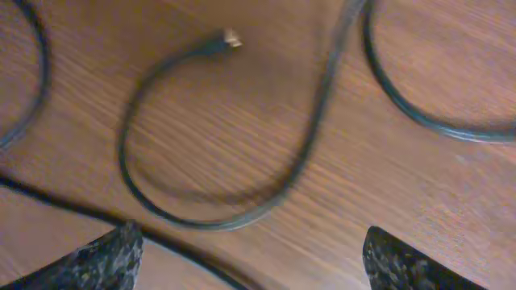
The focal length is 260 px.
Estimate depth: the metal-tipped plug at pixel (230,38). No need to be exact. about 183 mm
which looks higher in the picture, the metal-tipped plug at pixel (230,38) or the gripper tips the metal-tipped plug at pixel (230,38)
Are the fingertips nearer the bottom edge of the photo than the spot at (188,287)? no
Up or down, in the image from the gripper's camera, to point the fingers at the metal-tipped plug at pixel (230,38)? up
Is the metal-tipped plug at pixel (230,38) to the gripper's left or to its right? left
